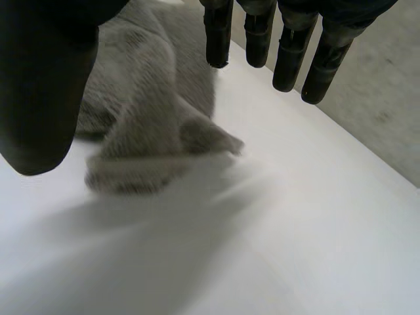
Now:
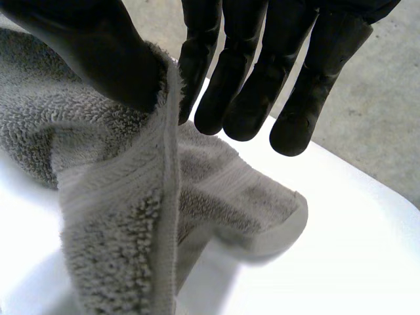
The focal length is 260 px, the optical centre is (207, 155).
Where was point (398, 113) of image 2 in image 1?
out of view
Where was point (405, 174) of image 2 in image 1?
out of view
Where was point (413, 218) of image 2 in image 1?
out of view
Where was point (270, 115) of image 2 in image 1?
[374, 152]
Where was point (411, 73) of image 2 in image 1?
out of view
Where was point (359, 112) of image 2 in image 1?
out of view
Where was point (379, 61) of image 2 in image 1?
out of view
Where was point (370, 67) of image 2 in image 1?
out of view
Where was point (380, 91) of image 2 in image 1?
out of view
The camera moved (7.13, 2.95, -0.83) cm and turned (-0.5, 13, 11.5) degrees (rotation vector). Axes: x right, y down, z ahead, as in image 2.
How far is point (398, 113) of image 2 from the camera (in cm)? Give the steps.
Same point in image 1: out of view, so can't triangulate
Depth ≈ 57.3 cm
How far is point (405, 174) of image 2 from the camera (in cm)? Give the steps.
Same point in image 1: out of view, so can't triangulate
Depth ≈ 60.3 cm
